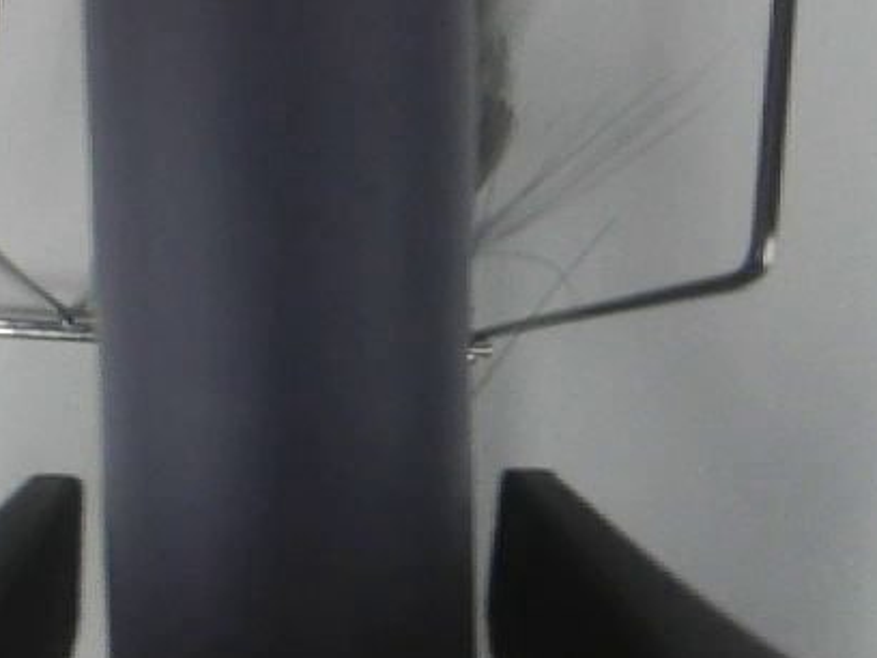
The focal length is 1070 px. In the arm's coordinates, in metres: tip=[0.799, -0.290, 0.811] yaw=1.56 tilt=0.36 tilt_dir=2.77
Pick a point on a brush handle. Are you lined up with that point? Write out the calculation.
Brush handle: pixel (276, 332)
Spot straight below the gripper: (288, 550)
Offset right in the picture: about -0.004 m
Offset up in the picture: about 0.026 m
Picture right, in the arm's axes = (cos(yaw), sin(yaw)) = (cos(1.56), sin(1.56)) = (0.011, 1.000)
Picture up, in the arm's axes = (-sin(yaw), cos(yaw)) = (-1.000, 0.011)
Move = offset right * picture right + offset up * picture up = -0.004 * (0.011, 1.000) + 0.026 * (-1.000, 0.011) = (-0.026, -0.004) m
New position = tip + move = (0.799, -0.290) + (-0.026, -0.004) = (0.773, -0.294) m
Distance to move = sqrt((-0.026)^2 + (-0.004)^2) = 0.026 m
Lined up (within 0.02 m)? 0.026 >= 0.02, so no
